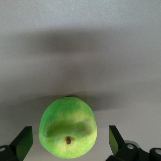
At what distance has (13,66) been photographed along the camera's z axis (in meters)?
0.188

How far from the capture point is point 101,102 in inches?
8.57

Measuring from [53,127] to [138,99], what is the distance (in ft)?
0.477

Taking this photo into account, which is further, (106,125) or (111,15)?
(106,125)

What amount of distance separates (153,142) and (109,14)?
0.256 m

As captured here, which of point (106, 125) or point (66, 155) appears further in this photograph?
point (106, 125)

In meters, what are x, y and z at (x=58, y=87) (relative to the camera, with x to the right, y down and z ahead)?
(-0.034, 0.011, 0.205)

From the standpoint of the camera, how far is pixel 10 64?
0.187 metres

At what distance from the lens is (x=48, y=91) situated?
0.678ft

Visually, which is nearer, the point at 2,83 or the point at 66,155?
the point at 66,155

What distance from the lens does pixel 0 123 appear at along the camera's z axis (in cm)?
23.1

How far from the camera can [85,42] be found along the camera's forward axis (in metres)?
0.177

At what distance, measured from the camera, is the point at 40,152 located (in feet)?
0.863

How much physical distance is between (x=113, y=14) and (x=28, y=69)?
13.9 centimetres

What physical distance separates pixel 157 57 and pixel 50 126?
17.8cm

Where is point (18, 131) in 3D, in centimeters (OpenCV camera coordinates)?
(-11.6, 9.6, 23.9)

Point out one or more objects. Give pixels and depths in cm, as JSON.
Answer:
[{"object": "apple", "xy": [68, 124], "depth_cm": 16.0}]

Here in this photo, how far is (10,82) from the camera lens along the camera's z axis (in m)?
0.198
